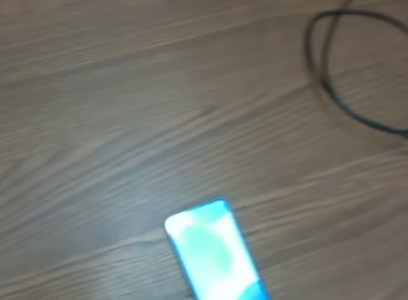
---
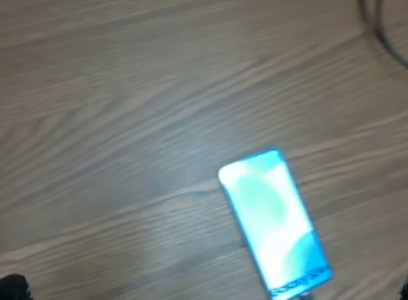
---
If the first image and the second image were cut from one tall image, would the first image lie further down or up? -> Up.
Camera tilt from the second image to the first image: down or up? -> Up.
